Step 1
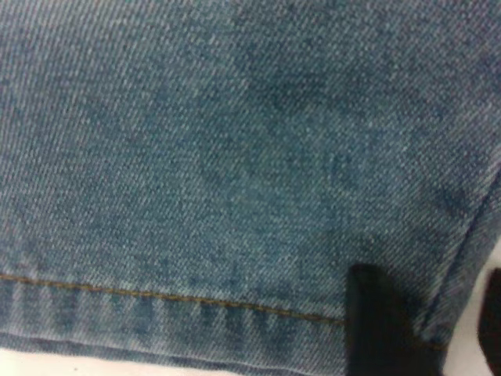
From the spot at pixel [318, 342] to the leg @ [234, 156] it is 5.6 centimeters.
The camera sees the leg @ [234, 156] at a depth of 11.3 centimeters.
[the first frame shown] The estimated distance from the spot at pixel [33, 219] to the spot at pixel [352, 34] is 9.0 centimeters.
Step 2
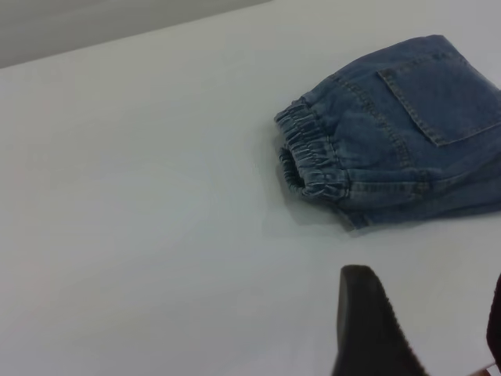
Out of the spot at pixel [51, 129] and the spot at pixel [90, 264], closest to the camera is the spot at pixel [90, 264].
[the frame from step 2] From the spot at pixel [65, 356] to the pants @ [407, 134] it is 39.3 centimeters.
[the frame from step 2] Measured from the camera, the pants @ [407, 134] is 50.6 centimeters away.
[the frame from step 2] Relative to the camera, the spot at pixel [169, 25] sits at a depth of 71.9 centimeters.
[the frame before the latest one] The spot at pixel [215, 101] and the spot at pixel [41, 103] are 3.9 centimeters apart.
